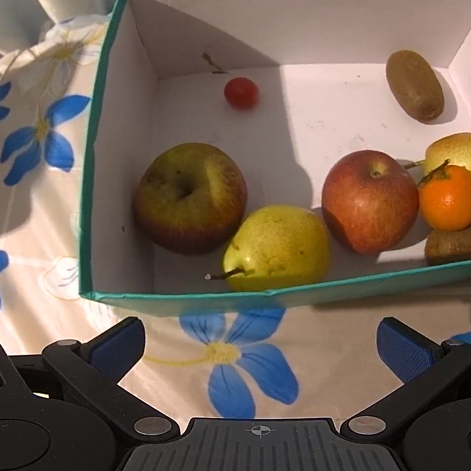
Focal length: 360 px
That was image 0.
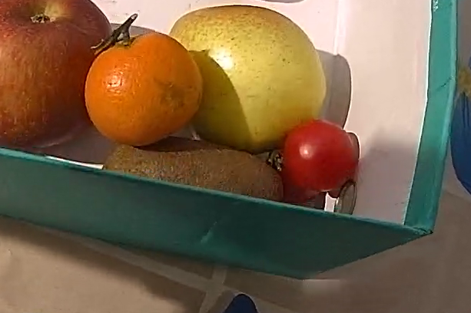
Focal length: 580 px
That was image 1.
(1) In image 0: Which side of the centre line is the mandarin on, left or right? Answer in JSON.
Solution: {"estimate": "right"}
